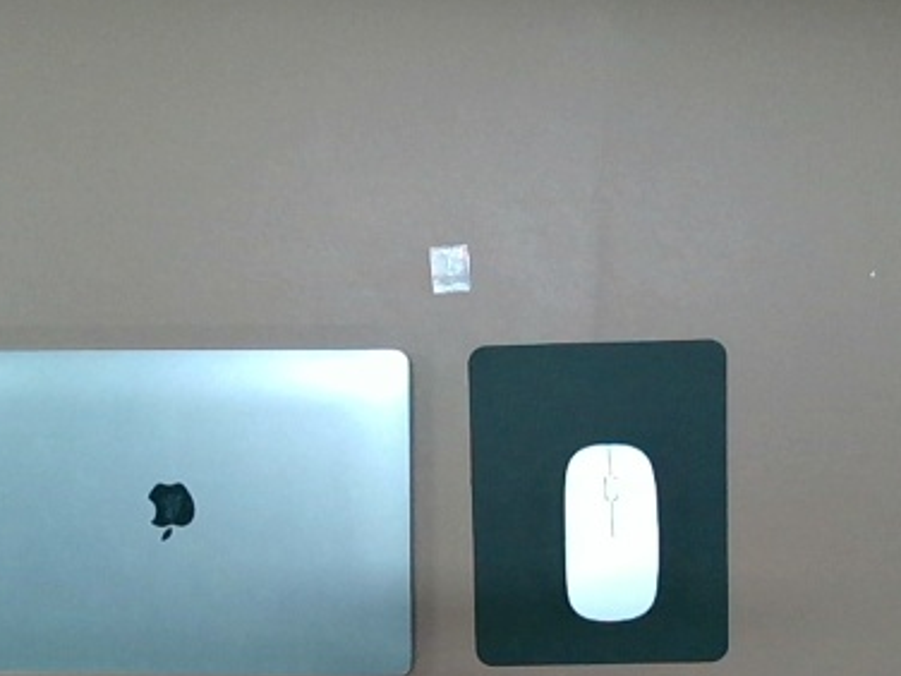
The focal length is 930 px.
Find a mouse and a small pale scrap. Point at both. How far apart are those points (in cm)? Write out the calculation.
Mouse: pixel (612, 535), depth ≈ 59.7 cm
Small pale scrap: pixel (446, 260), depth ≈ 58.7 cm
Offset across the image ≈ 20.4 cm
Depth offset = 59.7 - 58.7 = 1.0 cm
Distance = √(offset across the image² + depth offset²) = √(20.4² + 1.0²) = 20.4 cm
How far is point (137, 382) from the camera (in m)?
0.59
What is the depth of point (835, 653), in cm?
59.9
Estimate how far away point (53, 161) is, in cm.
59.2
